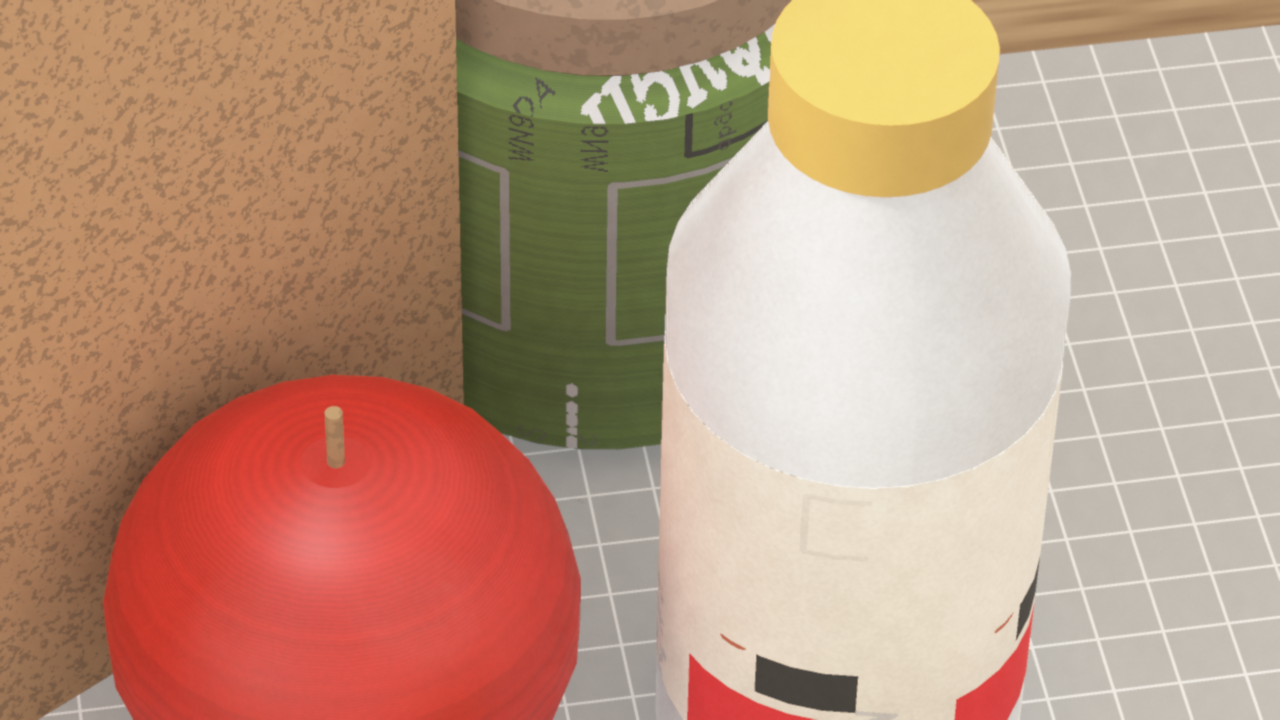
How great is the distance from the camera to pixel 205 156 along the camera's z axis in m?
0.631

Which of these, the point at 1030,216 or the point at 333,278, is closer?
the point at 1030,216

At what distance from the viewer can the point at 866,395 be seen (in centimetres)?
59.6

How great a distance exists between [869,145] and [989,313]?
3.4cm

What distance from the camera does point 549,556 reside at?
2.106ft

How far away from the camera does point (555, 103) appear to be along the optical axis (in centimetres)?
66.3

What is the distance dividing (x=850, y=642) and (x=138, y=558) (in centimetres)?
10.2

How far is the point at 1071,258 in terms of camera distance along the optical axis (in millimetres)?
754

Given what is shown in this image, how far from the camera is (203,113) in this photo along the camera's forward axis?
62.5 centimetres

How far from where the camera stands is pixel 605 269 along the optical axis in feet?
2.246

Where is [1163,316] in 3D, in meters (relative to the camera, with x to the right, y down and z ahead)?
(0.087, -0.007, 0.745)

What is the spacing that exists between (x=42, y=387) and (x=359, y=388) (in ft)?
0.151

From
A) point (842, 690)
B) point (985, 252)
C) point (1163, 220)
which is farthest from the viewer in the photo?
point (1163, 220)

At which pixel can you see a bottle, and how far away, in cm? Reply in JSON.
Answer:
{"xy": [859, 388], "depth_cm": 59.6}

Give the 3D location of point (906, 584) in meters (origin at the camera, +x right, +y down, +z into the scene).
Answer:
(0.037, 0.031, 0.623)

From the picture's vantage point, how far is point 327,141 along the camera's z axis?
2.125 feet

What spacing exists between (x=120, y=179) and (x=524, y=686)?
9.2 cm

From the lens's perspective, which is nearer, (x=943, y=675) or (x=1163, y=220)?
(x=943, y=675)
